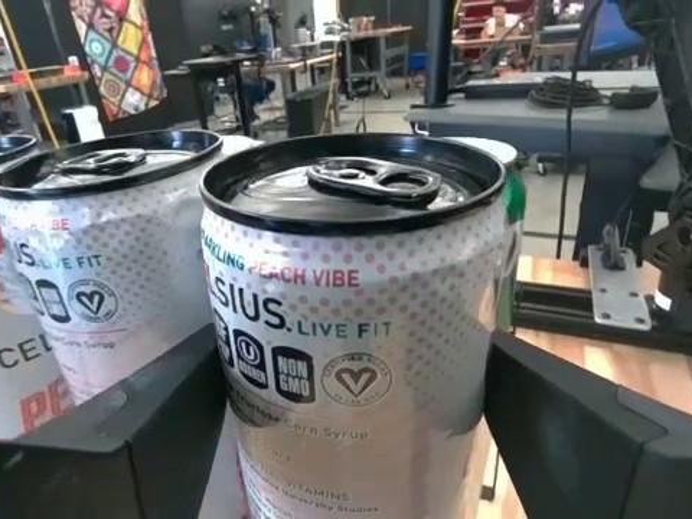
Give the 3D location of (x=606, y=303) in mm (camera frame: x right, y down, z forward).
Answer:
(286, 49, 537)

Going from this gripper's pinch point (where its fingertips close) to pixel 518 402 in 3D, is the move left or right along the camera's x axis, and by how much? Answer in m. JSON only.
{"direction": "right", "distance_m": 0.030}

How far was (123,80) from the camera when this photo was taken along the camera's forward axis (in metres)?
4.728

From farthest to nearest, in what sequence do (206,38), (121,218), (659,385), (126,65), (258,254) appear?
1. (126,65)
2. (206,38)
3. (659,385)
4. (121,218)
5. (258,254)

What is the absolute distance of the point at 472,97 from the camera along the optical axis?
104.5 cm

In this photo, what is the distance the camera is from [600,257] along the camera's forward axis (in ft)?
2.066

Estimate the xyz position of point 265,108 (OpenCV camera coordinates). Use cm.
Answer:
(-87.3, -162.8, 501.0)

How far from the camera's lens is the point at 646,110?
0.813 meters

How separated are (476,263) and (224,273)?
0.131ft

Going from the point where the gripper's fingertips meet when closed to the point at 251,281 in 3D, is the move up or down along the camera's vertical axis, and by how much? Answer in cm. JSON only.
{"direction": "up", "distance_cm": 1.7}

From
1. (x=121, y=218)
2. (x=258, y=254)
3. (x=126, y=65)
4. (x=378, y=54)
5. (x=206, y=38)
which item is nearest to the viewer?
(x=258, y=254)

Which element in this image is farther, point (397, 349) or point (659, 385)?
point (659, 385)

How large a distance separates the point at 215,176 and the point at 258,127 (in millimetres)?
5075

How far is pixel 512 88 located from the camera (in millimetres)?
1008

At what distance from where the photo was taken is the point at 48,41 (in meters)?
3.752

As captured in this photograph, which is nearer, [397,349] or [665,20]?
[397,349]

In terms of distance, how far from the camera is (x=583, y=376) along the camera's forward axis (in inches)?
3.17

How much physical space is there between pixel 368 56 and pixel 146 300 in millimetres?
5631

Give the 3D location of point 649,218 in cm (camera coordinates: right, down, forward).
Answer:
(47.9, -6.5, 77.6)

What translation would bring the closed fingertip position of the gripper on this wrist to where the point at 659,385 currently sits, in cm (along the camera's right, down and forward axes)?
(28.9, 9.7, 34.3)

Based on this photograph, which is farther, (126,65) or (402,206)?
(126,65)

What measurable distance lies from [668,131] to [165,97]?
198.75 inches

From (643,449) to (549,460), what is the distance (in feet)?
0.070

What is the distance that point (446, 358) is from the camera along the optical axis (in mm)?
79

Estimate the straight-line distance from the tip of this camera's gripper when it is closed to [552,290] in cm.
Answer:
52.3

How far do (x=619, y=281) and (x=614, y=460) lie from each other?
58.3 cm

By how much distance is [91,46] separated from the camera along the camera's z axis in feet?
14.871
